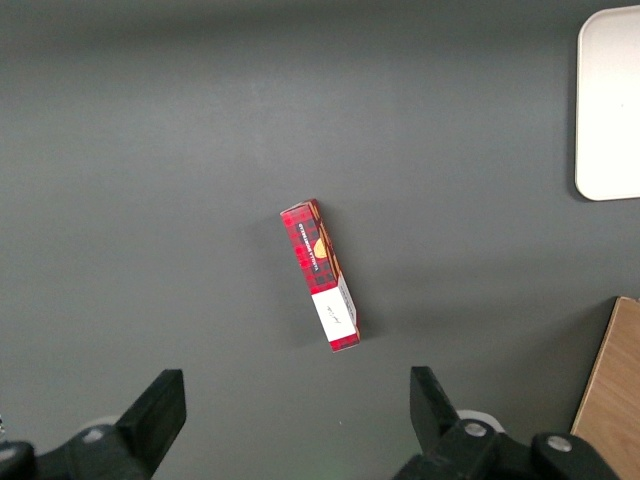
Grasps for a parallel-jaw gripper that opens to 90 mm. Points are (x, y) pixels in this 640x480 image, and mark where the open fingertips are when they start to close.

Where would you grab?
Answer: [[303, 281], [341, 267]]

